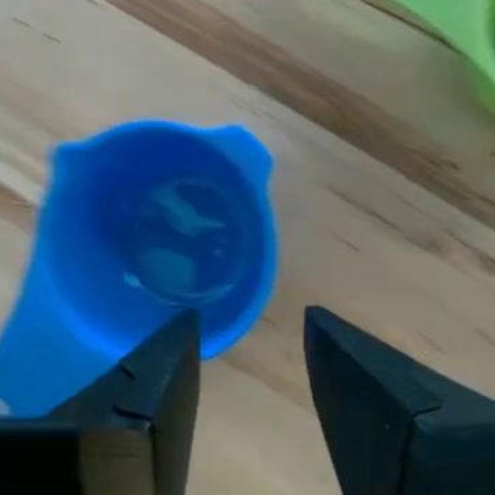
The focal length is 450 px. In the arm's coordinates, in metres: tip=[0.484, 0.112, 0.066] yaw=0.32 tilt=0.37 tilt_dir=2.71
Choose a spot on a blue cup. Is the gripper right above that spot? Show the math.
Blue cup: pixel (156, 238)
Where the gripper would land: (271, 305)
Gap right in the picture: about -0.051 m
Gap up in the picture: about 0.015 m
Picture right, in the arm's axes = (cos(yaw), sin(yaw)) = (cos(0.32), sin(0.32)) = (0.949, 0.315)
Picture up, in the arm's axes = (-sin(yaw), cos(yaw)) = (-0.315, 0.949)
Move = gap right * picture right + gap up * picture up = -0.051 * (0.949, 0.315) + 0.015 * (-0.315, 0.949) = (-0.053, -0.002) m
Target = tip + move = (0.484, 0.112) + (-0.053, -0.002) = (0.431, 0.110) m
Length of the move = sqrt((-0.053)^2 + (-0.002)^2) = 0.053 m
Lined up (within 0.02 m)? 0.053 >= 0.02, so no
